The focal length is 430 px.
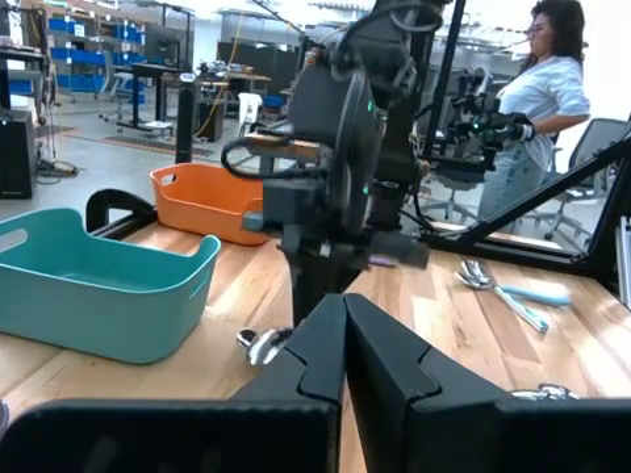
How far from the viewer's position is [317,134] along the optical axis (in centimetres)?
31.8

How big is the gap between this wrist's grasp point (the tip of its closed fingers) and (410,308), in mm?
438

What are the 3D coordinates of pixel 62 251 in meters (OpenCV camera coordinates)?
(-0.279, 0.017, 0.461)

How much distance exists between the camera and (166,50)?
4539 mm

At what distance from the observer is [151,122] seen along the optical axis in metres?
5.042

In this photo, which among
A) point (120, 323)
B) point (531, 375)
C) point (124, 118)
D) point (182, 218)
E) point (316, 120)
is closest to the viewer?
point (316, 120)

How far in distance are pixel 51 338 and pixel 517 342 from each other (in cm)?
47.3

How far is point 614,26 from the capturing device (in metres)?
3.640

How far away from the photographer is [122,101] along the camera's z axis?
16.794ft

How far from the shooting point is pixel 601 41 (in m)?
3.697

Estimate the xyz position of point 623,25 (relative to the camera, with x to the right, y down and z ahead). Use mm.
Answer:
(2589, -1773, 3614)

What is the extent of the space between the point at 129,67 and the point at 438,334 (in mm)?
4983

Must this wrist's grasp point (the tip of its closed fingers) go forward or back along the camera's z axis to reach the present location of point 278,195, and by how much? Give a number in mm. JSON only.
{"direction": "forward", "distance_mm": 237}

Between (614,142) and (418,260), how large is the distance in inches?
20.99

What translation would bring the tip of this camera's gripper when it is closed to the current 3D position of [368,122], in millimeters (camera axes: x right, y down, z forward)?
(33, -109, 225)

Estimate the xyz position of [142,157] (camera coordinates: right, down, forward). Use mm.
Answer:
(-1867, -856, 4557)

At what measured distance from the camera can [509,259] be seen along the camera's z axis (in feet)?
2.396

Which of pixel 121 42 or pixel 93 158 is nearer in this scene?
pixel 93 158

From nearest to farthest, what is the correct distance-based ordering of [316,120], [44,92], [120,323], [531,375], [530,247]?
[316,120] < [120,323] < [531,375] < [530,247] < [44,92]

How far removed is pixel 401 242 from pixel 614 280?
0.556m

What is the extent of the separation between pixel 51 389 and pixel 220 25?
4.799 metres

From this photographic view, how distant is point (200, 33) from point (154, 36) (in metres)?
0.493

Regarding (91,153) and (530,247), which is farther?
(91,153)

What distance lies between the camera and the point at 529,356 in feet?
1.505

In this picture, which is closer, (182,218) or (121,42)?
(182,218)

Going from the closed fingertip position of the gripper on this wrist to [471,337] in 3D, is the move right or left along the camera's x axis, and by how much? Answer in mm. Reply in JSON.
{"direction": "right", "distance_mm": 168}

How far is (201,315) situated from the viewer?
426 millimetres
